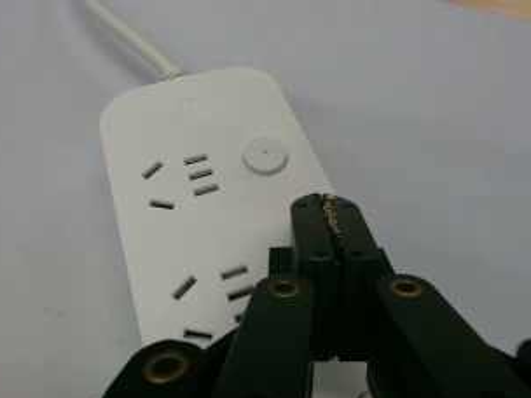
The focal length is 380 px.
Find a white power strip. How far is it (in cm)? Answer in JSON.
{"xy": [198, 210], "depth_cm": 11.8}
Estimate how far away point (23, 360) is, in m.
0.122
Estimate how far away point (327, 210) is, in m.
0.095
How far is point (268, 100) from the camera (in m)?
0.141
